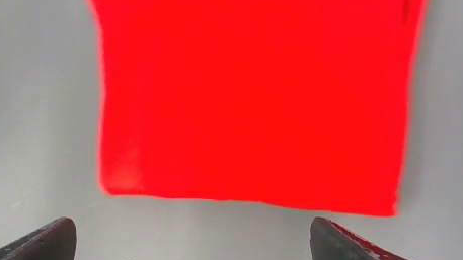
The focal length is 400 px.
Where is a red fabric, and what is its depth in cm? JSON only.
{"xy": [258, 42], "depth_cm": 29.8}
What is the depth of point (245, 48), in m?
0.302
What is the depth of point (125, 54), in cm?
33.9
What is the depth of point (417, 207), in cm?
27.9
